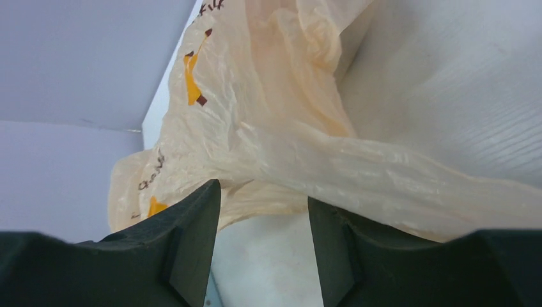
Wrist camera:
Operator: How far past the fingertips, in the pointing direction, is the plastic bag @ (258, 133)? Reply in plain English.
Robot: It's 1.3 centimetres.
Operator: From the jaws, how far left or right is the plastic bag? Reply in plain English.
Robot: Estimate: 0.2 centimetres to the left.
